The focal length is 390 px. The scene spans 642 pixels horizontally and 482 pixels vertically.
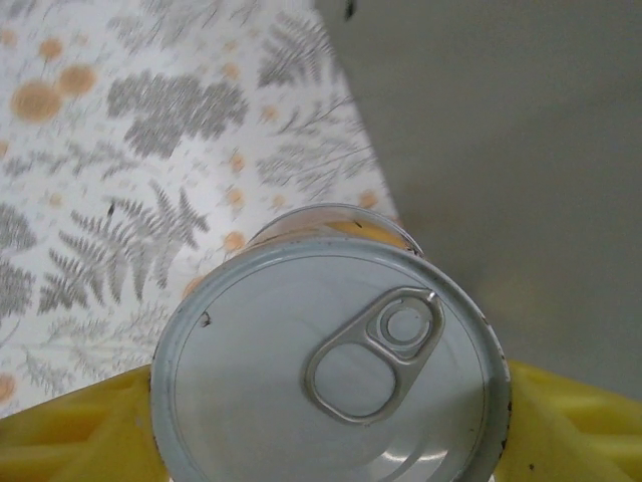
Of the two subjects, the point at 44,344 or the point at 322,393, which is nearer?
the point at 322,393

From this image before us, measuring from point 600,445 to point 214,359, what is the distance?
2.64 inches

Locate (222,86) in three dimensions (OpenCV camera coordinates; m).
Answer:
(-0.103, -0.156, 0.391)

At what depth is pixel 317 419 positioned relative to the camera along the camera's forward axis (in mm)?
80

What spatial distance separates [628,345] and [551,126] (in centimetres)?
11.8

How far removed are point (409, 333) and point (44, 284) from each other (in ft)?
1.20

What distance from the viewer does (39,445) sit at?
2.50 inches

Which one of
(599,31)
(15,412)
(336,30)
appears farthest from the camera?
(336,30)

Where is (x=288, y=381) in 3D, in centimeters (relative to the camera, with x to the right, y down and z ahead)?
(-0.7, 2.8, 7.8)

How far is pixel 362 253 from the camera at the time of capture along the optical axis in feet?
0.25

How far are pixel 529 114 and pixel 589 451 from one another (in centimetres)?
18.9

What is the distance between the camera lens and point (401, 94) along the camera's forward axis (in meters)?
0.32

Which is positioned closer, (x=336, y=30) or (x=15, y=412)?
(x=15, y=412)

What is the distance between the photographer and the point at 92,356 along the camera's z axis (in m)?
0.33

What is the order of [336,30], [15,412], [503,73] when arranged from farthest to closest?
[336,30], [15,412], [503,73]

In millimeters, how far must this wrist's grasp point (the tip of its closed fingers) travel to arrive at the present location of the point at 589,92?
172

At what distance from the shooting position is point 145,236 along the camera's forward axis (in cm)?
35.5

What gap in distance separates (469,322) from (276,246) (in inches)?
1.65

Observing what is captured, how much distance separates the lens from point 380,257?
0.251 ft

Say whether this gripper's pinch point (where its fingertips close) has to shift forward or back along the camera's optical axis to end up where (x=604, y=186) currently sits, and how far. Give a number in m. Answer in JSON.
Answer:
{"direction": "forward", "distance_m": 0.086}

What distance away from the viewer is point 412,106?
0.31 m

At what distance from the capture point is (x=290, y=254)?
7.5 cm

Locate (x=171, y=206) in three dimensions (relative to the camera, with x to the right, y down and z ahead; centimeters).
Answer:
(-14.3, -3.3, 36.4)

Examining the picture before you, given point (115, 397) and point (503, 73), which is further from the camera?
point (503, 73)

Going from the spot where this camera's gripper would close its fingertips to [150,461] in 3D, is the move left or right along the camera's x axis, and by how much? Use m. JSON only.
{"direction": "left", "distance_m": 0.039}

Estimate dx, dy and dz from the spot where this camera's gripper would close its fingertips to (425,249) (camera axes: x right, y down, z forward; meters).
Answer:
(0.094, -0.027, 0.276)

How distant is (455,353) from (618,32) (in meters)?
0.16
